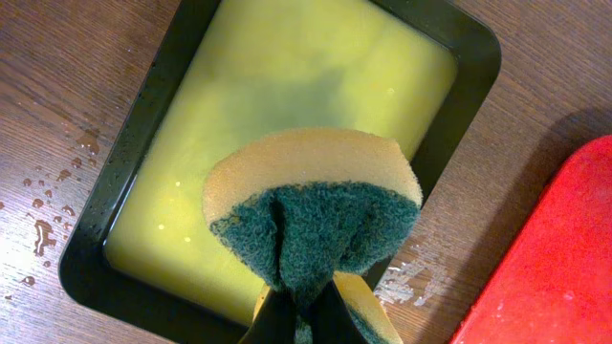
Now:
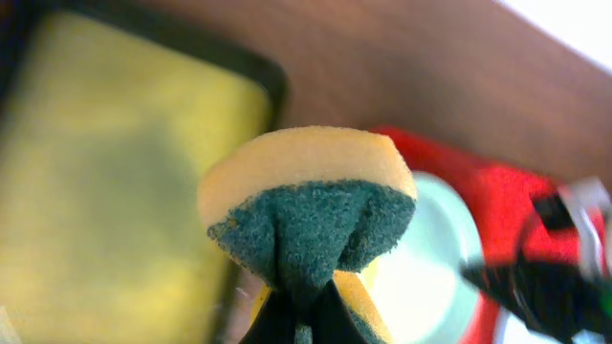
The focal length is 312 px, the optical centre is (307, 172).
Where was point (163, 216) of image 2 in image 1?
hidden
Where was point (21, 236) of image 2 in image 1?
[192, 170]
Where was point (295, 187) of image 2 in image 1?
moved
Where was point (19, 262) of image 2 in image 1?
[187, 193]
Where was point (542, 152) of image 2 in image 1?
out of view
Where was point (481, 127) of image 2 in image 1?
out of view
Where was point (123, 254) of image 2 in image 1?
hidden
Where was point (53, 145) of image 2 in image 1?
[230, 88]
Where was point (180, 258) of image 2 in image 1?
hidden
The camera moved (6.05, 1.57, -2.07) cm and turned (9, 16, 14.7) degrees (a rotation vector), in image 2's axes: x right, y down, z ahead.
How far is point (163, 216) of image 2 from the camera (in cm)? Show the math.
Match in image 1: hidden, so can't triangulate
Estimated depth: about 24.2 cm
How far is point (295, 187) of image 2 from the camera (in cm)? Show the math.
Match in image 1: it moved, so can't triangulate
Estimated depth: about 6.5 cm
